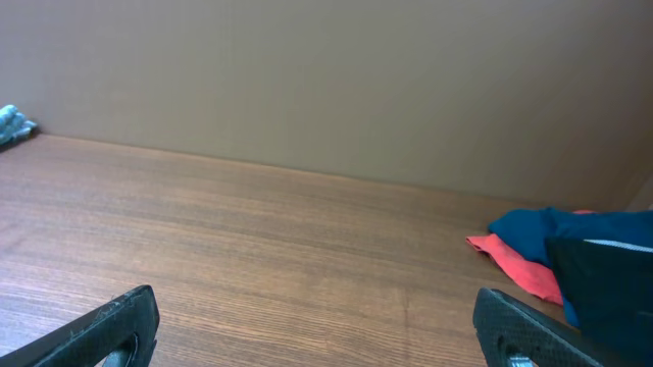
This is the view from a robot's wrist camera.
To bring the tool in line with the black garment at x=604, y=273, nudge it right.
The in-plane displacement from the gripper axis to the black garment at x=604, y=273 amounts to 307 mm right and 169 mm down.
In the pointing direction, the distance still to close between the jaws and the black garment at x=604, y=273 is 216 mm.
